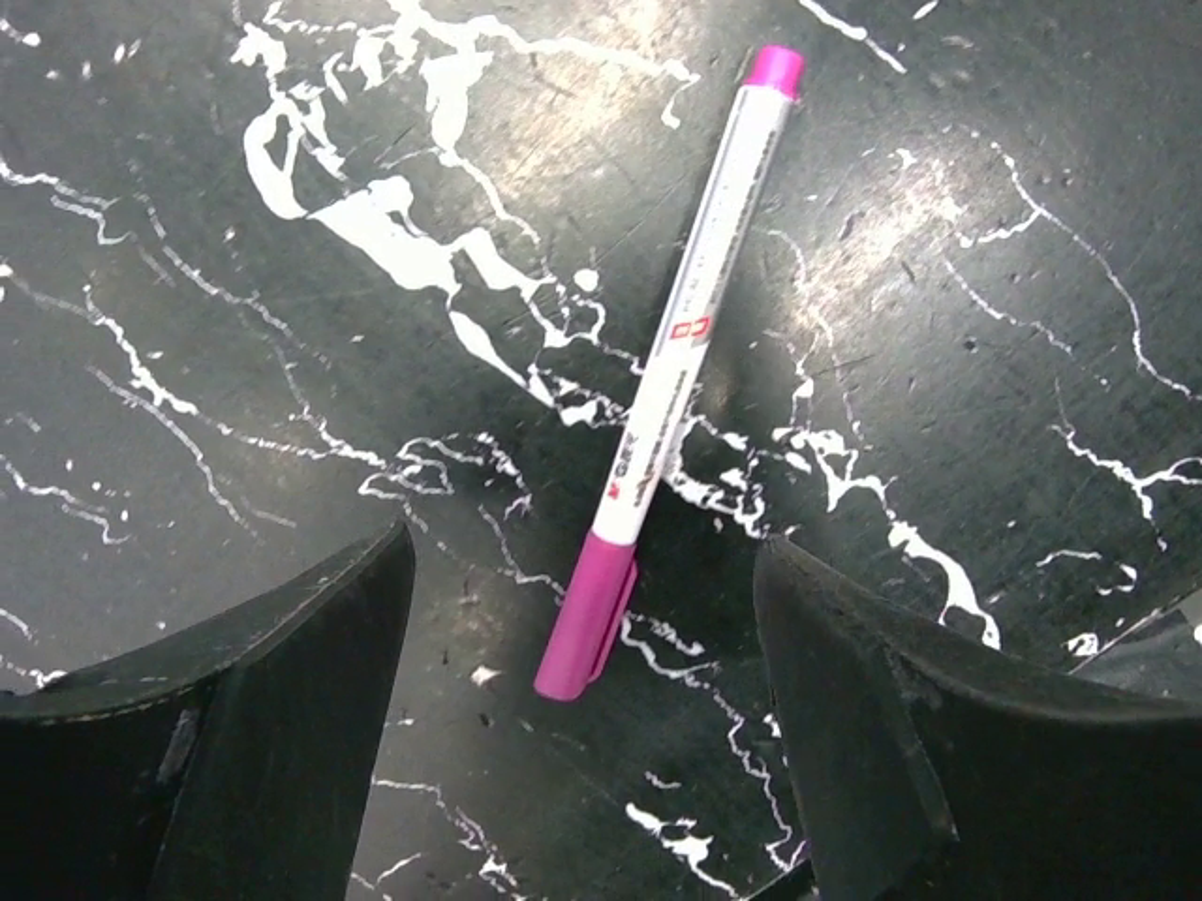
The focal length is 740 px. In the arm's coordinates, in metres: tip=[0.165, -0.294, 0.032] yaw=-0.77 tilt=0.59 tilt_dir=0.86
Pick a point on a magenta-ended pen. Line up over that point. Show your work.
Magenta-ended pen: at (603, 580)
Going straight down, the gripper lands at: (581, 527)
Gap right in the image ≈ 0.004 m
Gap up in the image ≈ -0.011 m
Image right, in the arm's axes = (cos(yaw), sin(yaw)) = (cos(-0.77), sin(-0.77)) = (0.718, -0.696)
Image up, in the arm's axes = (-sin(yaw), cos(yaw)) = (0.696, 0.718)
Move = gap right * image right + gap up * image up = 0.004 * (0.718, -0.696) + (-0.011) * (0.696, 0.718) = (-0.005, -0.011) m
Target = tip + move = (0.165, -0.294) + (-0.005, -0.011) = (0.160, -0.305) m
Length of the move = sqrt((-0.005)^2 + (-0.011)^2) = 0.012 m
Already lined up (within 0.02 m)? 0.012 < 0.02, so yes
